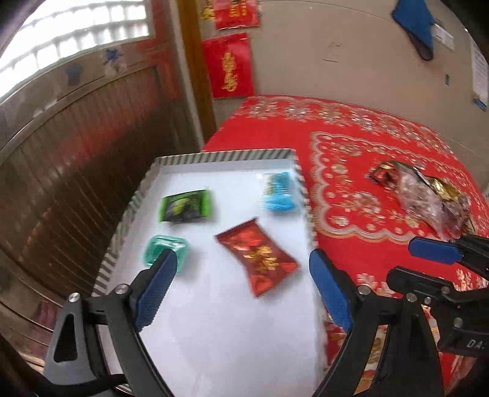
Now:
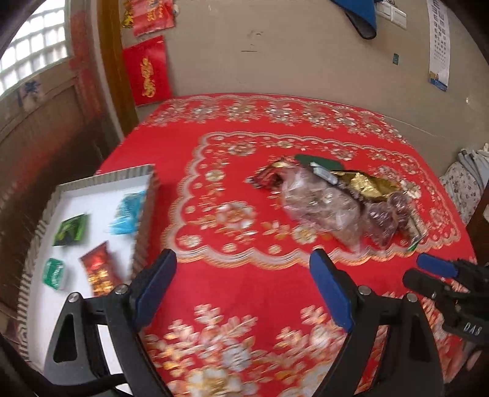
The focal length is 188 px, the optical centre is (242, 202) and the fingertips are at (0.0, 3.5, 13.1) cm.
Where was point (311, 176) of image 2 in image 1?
[417, 177]
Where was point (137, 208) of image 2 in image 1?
[291, 187]
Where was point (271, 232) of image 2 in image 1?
[393, 217]
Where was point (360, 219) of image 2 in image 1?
[443, 213]
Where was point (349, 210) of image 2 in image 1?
[438, 205]
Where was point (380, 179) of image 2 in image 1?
[448, 186]
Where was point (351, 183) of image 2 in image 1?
[432, 187]
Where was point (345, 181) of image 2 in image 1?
[431, 184]
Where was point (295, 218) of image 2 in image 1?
[406, 208]
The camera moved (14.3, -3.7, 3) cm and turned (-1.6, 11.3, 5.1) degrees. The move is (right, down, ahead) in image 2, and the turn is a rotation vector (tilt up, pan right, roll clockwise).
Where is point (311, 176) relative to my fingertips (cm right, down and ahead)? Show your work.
In image 1: (417, 177)
Lens distortion: too large to triangulate
Estimated depth ≈ 21.3 cm
Right of the camera ≈ 8.3 cm
Down from the camera ≈ -3.0 cm
Offset = (right, down, depth) − fingertips = (8.3, -3.0, 21.3) − (0.0, 3.5, 13.1) = (8.3, -6.5, 8.2) cm
If I closed now, would that point be between the fingertips? no
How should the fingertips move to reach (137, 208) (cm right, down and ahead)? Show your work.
In image 1: (291, 187)
Lens distortion: too large to triangulate
Estimated depth ≈ 20.7 cm
Right of the camera ≈ -13.0 cm
Down from the camera ≈ 0.8 cm
Offset = (right, down, depth) − fingertips = (-13.0, 0.8, 20.7) − (0.0, 3.5, 13.1) = (-13.0, -2.7, 7.6) cm
If I closed now, would that point be between the fingertips? no
